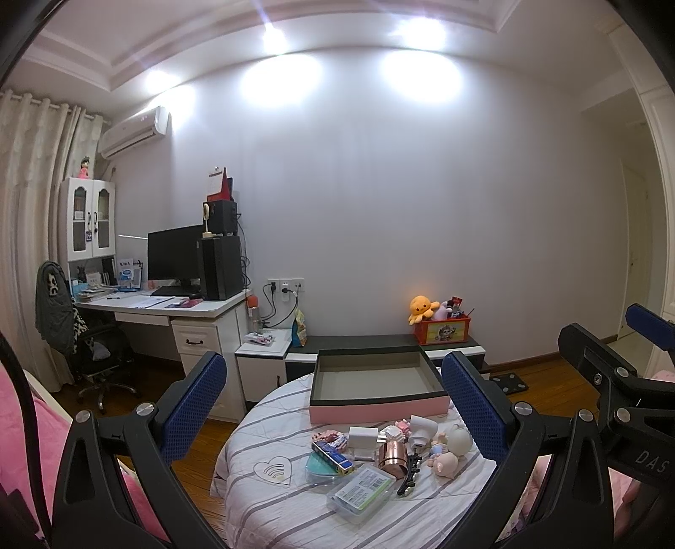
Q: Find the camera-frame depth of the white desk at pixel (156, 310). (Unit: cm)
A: 120.1 centimeters
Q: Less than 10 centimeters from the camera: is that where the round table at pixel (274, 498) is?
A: Nope
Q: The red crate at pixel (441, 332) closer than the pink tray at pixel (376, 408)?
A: Nope
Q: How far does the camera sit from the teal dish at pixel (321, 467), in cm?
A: 30.1 centimeters
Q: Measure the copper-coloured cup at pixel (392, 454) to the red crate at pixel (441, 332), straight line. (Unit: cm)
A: 125.9 centimeters
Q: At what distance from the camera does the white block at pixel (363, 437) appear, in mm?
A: 371 millimeters
